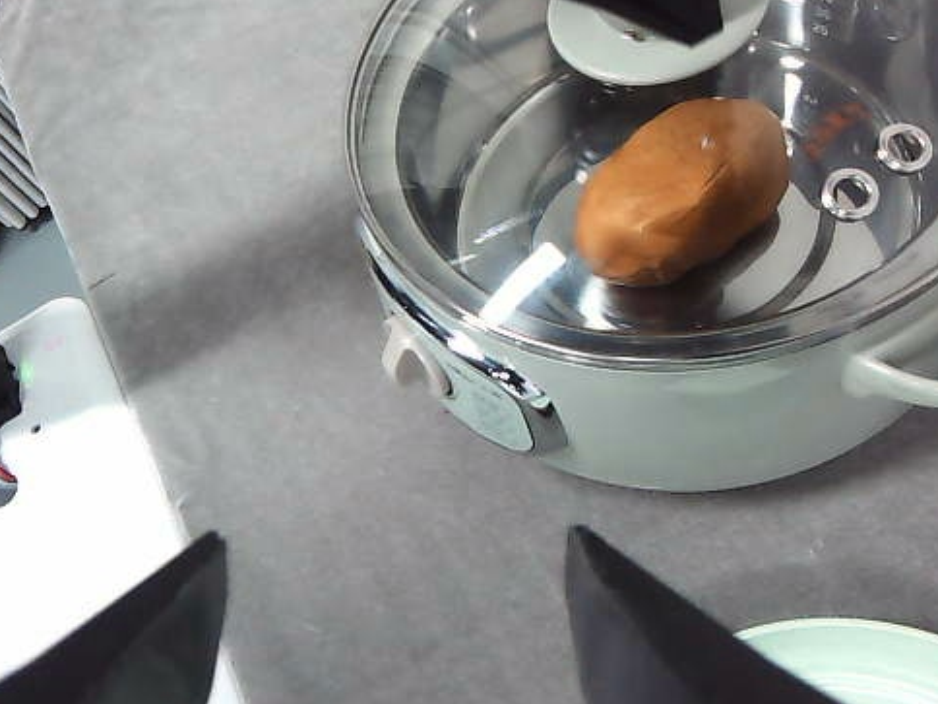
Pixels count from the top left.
Tell me the distance from the camera to the potato. [inches] Round it. Return JSON.
Answer: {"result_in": 13}
Taking depth into account, what's the distance between the potato at (696, 181) and the green plate at (925, 685) (inches)? Round it. Return JSON.
Answer: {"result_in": 8}
